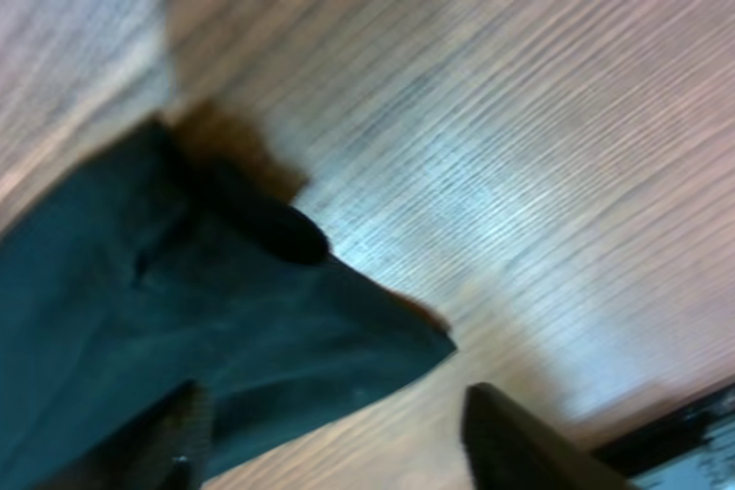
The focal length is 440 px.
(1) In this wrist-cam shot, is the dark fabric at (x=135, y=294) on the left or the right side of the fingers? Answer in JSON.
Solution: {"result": "left"}
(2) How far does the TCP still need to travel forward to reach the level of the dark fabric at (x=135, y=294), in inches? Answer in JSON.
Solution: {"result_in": 2.9}
